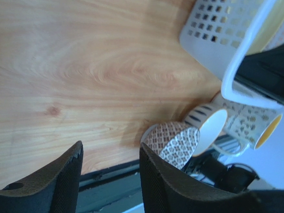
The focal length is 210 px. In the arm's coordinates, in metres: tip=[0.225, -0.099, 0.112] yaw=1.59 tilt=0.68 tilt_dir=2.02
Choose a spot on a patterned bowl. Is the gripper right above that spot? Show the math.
Patterned bowl: at (174, 141)
Where the gripper would land: (51, 89)
Gap right in the image ≈ 0.150 m
Gap up in the image ≈ -0.106 m
Image right, in the arm's axes = (cos(yaw), sin(yaw)) = (cos(1.59), sin(1.59)) = (-0.019, 1.000)
Image up, in the arm's axes = (-sin(yaw), cos(yaw)) = (-1.000, -0.019)
Move = gap right × image right + gap up × image up = 0.150 × (-0.019, 1.000) + (-0.106) × (-1.000, -0.019) = (0.103, 0.152) m
Goal = tip + move = (0.225, -0.099) + (0.103, 0.152) = (0.328, 0.053) m
Length of the move = √(0.103² + 0.152²) = 0.184 m
Lined up (within 0.02 m)? 0.184 ≥ 0.02, so no
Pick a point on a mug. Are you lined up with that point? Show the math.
Mug: at (252, 124)
Where the gripper would land: (51, 89)
Gap right in the image ≈ 0.343 m
Gap up in the image ≈ -0.137 m
Image right, in the arm's axes = (cos(yaw), sin(yaw)) = (cos(1.59), sin(1.59)) = (-0.019, 1.000)
Image up, in the arm's axes = (-sin(yaw), cos(yaw)) = (-1.000, -0.019)
Move = gap right × image right + gap up × image up = 0.343 × (-0.019, 1.000) + (-0.137) × (-1.000, -0.019) = (0.130, 0.346) m
Goal = tip + move = (0.225, -0.099) + (0.130, 0.346) = (0.355, 0.247) m
Length of the move = √(0.130² + 0.346²) = 0.370 m
Lined up (within 0.02 m)? 0.370 ≥ 0.02, so no
